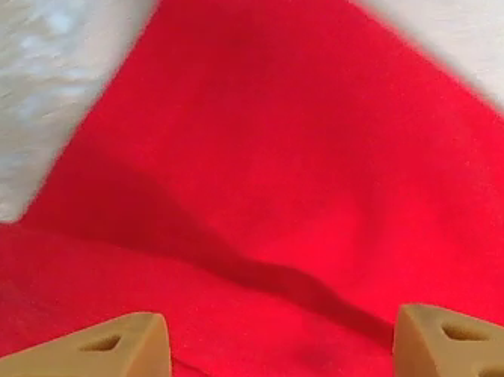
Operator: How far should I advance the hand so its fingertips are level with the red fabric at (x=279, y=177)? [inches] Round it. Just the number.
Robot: 3
